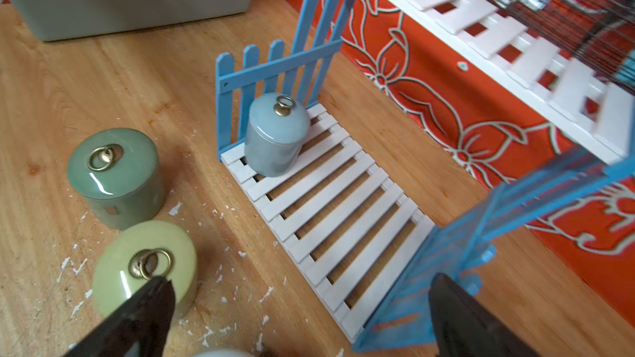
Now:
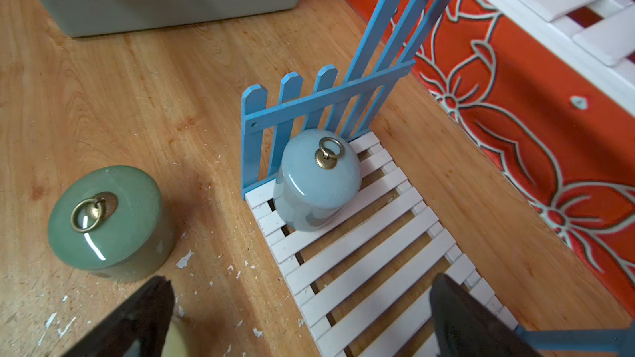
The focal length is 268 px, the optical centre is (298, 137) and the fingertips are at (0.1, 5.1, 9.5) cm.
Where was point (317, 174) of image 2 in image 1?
[276, 121]
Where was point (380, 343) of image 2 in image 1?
[335, 247]
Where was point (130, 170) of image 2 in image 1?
[128, 129]
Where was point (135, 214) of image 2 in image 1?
[138, 158]
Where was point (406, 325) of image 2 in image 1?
[354, 234]
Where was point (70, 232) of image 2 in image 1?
[88, 171]
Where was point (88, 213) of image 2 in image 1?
[100, 158]
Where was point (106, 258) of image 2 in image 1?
[120, 190]
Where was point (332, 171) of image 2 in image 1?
[287, 117]
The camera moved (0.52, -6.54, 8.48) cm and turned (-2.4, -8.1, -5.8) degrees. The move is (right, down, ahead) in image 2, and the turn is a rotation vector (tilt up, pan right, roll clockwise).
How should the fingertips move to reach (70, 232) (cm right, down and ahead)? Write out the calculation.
In image 1: (88, 171)
Lens distortion: small
Without the rotation = (88, 171) rotated by (2.4, 8.1, 5.8) degrees = (142, 140)
Shift in y = 140 − 232 = -92 px
Pixels from centre = 140 − 137 = 3 px
Depth = (focal length × move down − pixels from centre × move ahead) / shift = (268 × (-6.54) − 3 × 8.48) / (-92) = (-1752.72 − 25.44) / (-92) = -1778.16 / (-92) = 19.3 cm
Right of the camera ≈ -16.4 cm
Down from the camera ≈ 6.4 cm
Offset = (right, down, depth) − fingertips = (-16.4, 6.4, 19.3) − (0.1, 5.1, 9.5) = (-16.5, 1.3, 9.8) cm
Between the fingers? no
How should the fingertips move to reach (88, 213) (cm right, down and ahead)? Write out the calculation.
In image 1: (100, 158)
Lens distortion: small
Without the rotation = (100, 158) rotated by (2.4, 8.1, 5.8) degrees = (153, 129)
Shift in y = 129 − 213 = -84 px
Pixels from centre = 129 − 137 = -8 px
Depth = (focal length × move down − pixels from centre × move ahead) / shift = (268 × (-6.54) − (-8) × 8.48) / (-84) = (-1752.72 − (-67.84)) / (-84) = -1684.88 / (-84) = 20.1 cm
Right of the camera ≈ -15.8 cm
Down from the camera ≈ 5.3 cm
Offset = (right, down, depth) − fingertips = (-15.8, 5.3, 20.1) − (0.1, 5.1, 9.5) = (-15.9, 0.2, 10.6) cm
Between the fingers? no
